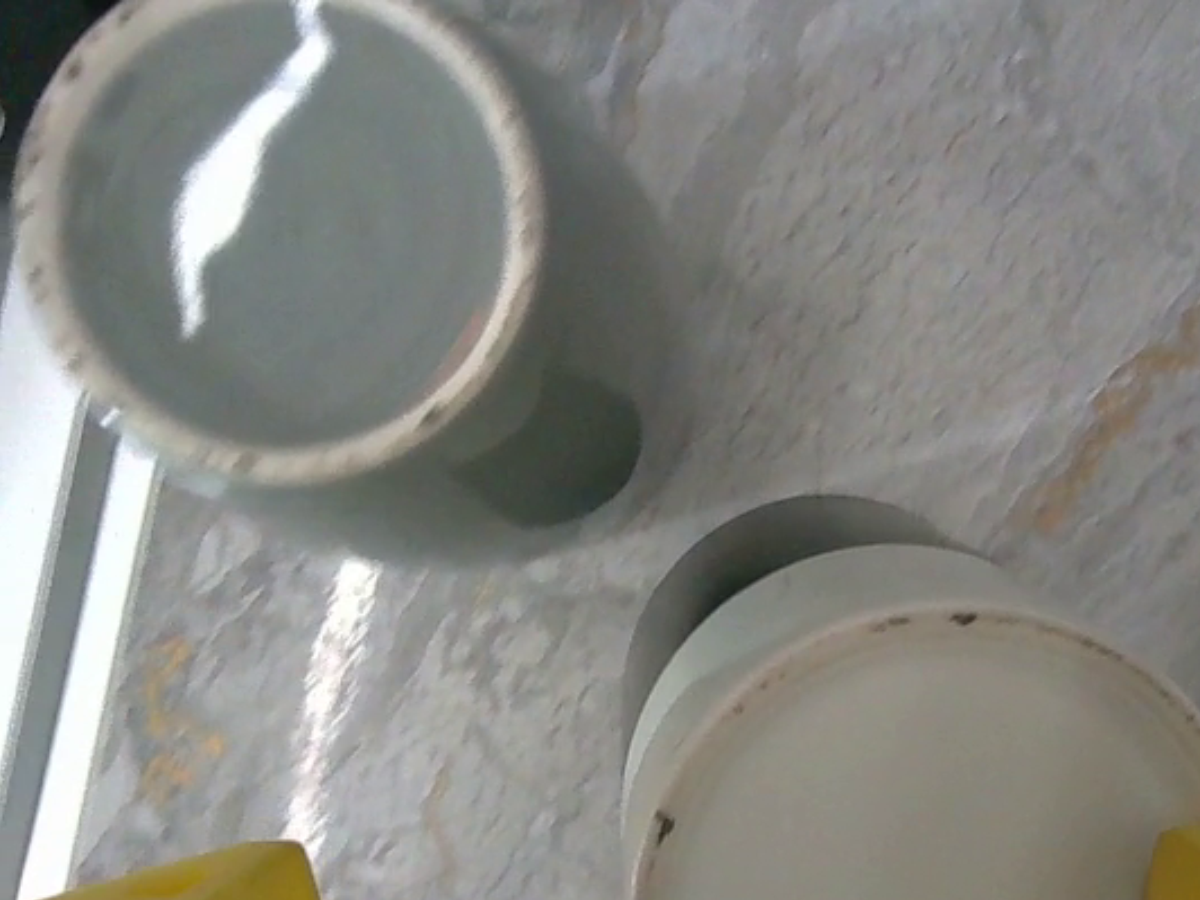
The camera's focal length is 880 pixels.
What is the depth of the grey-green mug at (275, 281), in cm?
8.6
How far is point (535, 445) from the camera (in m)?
0.106
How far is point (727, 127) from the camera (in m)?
0.186
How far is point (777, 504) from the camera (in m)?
0.190
